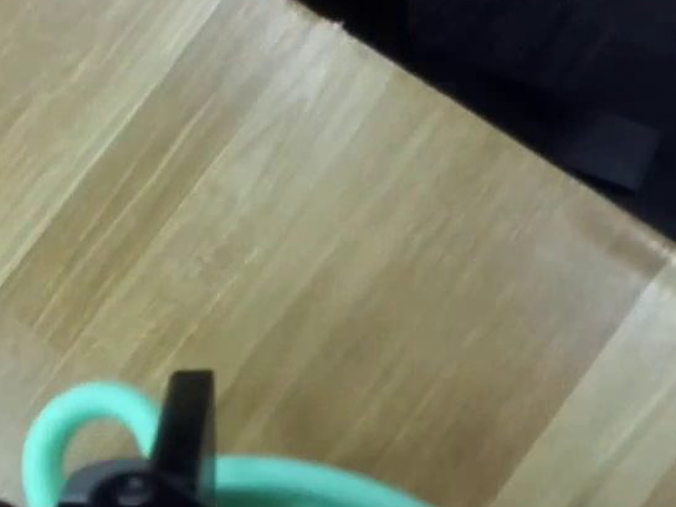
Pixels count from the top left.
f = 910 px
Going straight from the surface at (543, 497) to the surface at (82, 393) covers 116mm.
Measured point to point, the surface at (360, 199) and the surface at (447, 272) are 30mm apart.
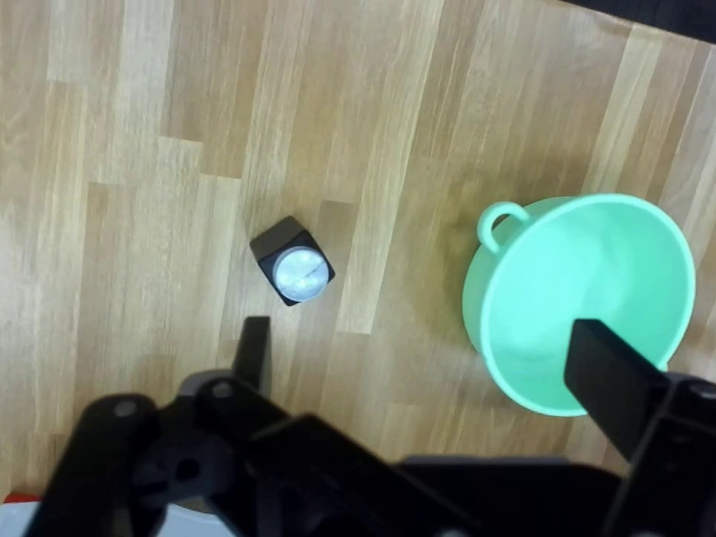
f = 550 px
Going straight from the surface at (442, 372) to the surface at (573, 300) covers 115mm.
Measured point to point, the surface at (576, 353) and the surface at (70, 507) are 132mm apart.
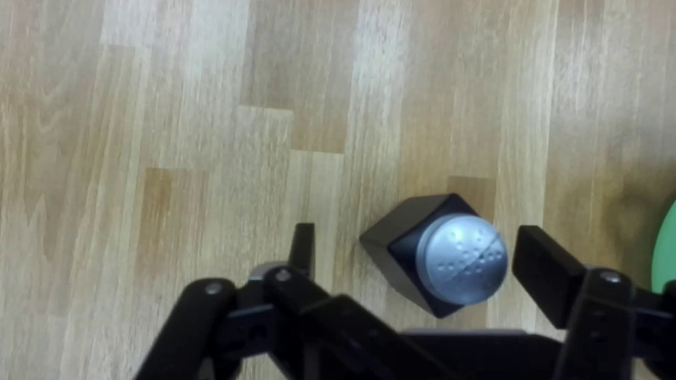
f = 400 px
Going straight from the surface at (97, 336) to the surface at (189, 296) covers 114mm.
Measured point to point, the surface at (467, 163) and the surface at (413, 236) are 87mm apart.
